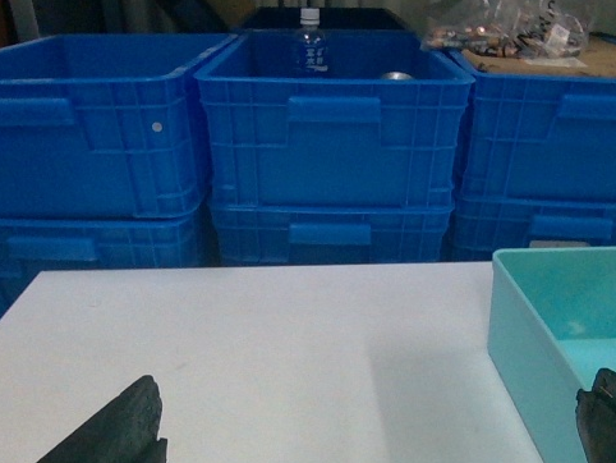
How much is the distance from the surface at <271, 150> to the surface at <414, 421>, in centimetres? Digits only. 35.6
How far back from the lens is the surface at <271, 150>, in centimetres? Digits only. 62.5
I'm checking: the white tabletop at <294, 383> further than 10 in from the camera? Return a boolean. true
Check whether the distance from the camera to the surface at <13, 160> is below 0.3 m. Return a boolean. false
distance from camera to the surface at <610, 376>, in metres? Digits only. 0.090
